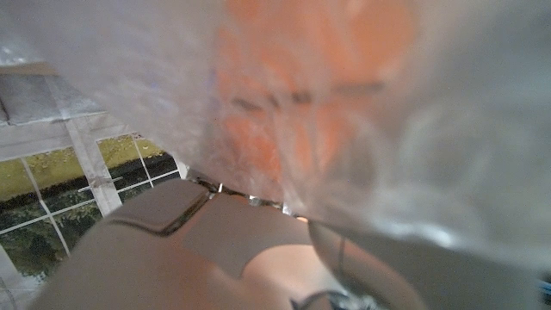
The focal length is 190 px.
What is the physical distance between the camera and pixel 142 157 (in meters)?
0.52

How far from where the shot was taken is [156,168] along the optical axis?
0.54 meters

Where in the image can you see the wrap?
(430, 129)

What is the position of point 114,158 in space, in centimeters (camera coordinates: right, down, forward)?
(-42.1, -0.7, 48.8)

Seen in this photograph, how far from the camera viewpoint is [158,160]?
1.795 ft

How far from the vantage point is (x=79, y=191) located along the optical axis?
44.5 centimetres

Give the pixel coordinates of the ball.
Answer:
(293,96)

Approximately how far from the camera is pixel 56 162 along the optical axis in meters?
0.43

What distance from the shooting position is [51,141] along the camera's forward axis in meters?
0.43

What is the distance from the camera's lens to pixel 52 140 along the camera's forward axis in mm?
427

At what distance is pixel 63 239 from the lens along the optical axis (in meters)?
0.43
